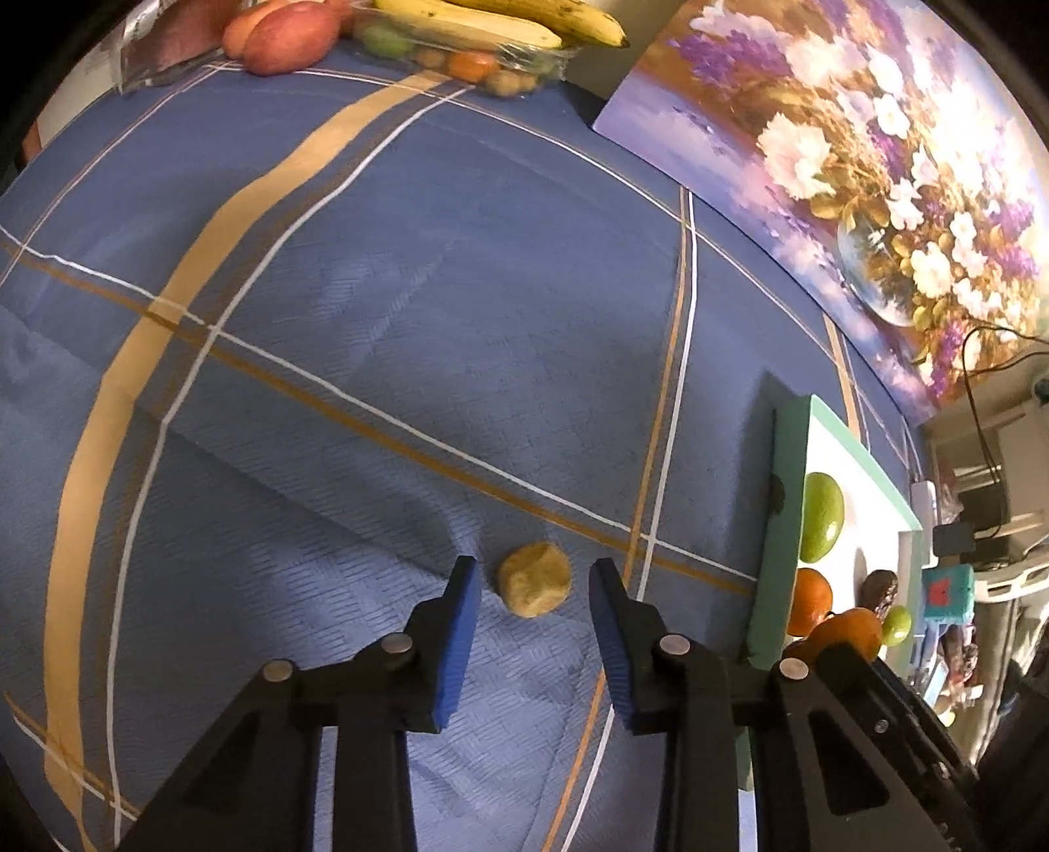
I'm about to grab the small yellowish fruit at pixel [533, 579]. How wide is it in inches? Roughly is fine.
1 in
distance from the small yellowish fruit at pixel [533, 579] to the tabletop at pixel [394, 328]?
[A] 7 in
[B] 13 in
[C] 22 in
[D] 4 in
D
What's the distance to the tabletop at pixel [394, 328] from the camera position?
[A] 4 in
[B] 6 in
B
